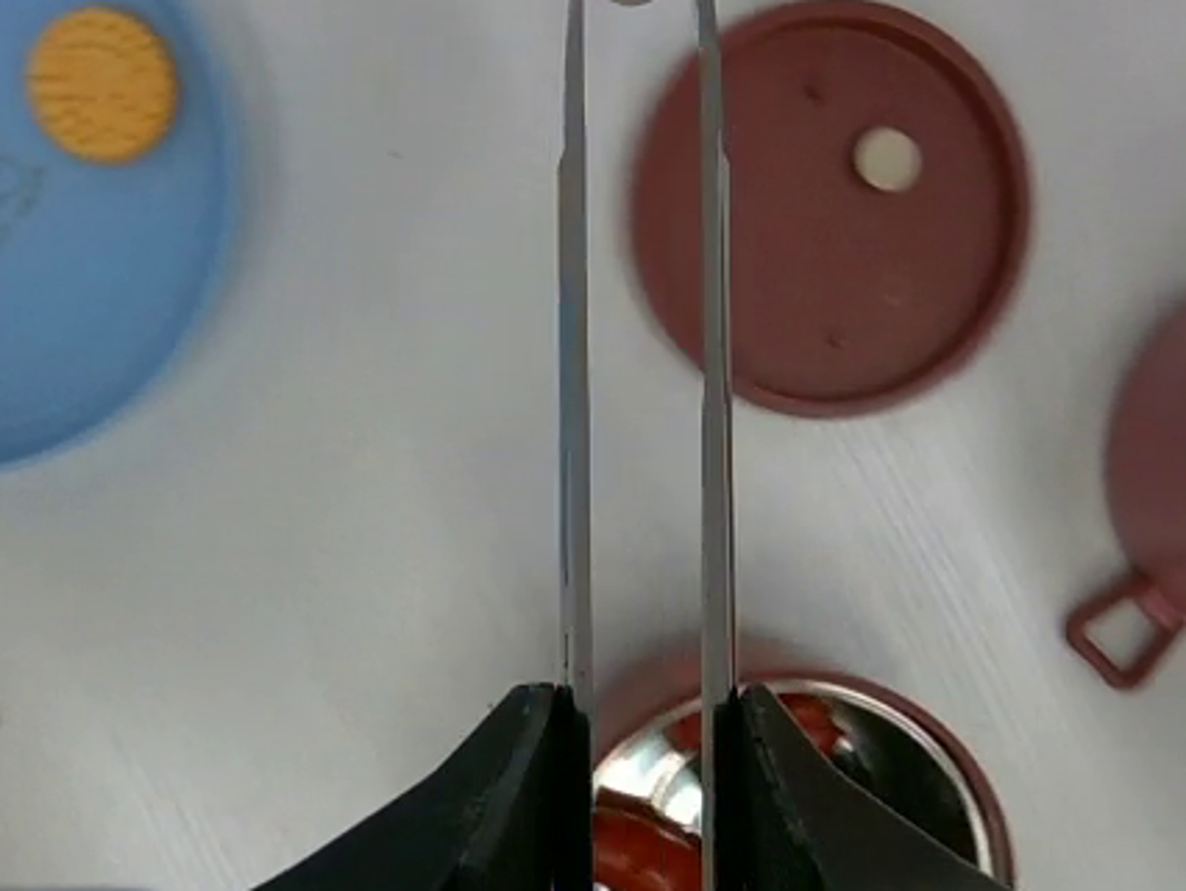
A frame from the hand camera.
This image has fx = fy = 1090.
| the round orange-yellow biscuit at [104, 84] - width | 4.8 centimetres |
